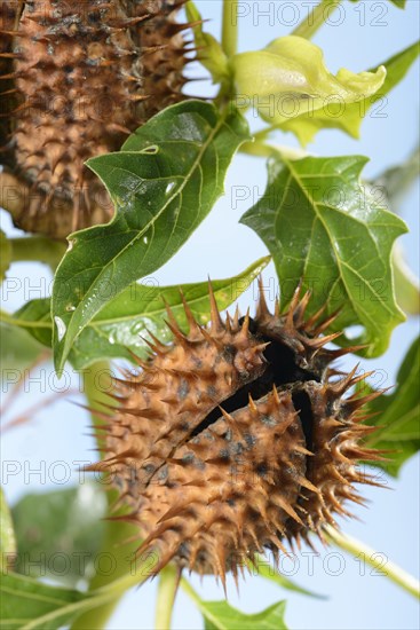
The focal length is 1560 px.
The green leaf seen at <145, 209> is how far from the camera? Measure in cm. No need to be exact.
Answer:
The photo places the green leaf seen at <145, 209> at a depth of 24 cm.
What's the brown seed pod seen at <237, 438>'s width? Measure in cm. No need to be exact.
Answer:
The span of the brown seed pod seen at <237, 438> from edge to edge is 4 cm.
